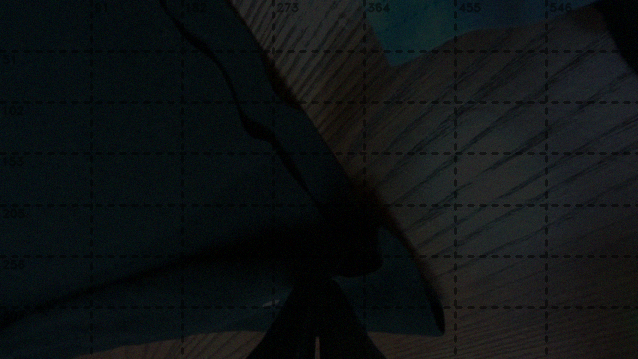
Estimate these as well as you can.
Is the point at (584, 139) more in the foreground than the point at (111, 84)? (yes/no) Yes
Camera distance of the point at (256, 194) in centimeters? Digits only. 13.2
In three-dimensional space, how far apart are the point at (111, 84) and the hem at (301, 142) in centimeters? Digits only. 7.6
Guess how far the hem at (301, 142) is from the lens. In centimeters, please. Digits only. 11.3
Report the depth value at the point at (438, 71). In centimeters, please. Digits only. 9.0
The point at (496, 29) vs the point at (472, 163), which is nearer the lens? point at (496, 29)
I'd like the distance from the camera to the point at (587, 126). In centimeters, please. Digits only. 8.8
